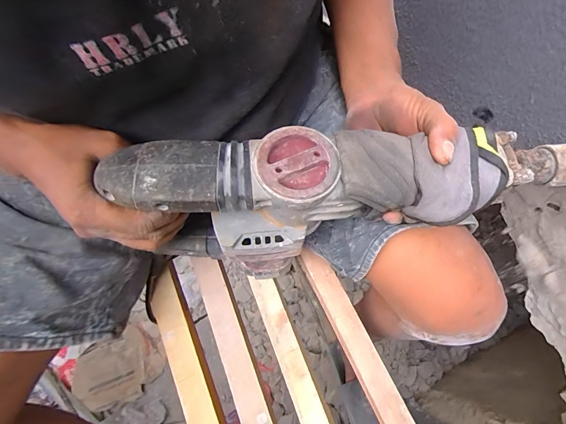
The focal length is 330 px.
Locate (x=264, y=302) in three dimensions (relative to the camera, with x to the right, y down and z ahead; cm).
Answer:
(-2.5, 13.3, 49.1)

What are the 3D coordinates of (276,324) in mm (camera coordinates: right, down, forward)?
(-7, 160, 476)

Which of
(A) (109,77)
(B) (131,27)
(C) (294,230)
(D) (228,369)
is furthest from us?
(D) (228,369)

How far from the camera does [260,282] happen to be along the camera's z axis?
502 millimetres

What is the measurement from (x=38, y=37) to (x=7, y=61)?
1.07 inches

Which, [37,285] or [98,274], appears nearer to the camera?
[37,285]

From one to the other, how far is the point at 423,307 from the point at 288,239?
15.7cm

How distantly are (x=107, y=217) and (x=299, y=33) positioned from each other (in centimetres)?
21.2

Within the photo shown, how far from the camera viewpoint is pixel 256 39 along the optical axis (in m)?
0.249

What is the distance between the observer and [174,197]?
260mm

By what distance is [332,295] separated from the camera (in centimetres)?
48.2

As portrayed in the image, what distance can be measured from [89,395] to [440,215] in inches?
94.33

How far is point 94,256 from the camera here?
1.175 ft

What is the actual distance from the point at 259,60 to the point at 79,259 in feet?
0.863

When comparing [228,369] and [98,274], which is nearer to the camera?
[98,274]

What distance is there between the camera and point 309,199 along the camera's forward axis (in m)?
0.258

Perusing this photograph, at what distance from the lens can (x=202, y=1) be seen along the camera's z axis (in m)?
0.214

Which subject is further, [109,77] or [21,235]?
[21,235]

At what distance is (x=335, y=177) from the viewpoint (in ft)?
0.870

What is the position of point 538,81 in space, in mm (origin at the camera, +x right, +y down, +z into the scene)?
(309, -158, 377)

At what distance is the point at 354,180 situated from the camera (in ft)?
0.861

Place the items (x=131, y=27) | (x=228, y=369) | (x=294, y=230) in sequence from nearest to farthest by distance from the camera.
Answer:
(x=131, y=27) → (x=294, y=230) → (x=228, y=369)

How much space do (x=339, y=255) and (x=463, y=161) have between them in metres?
0.179
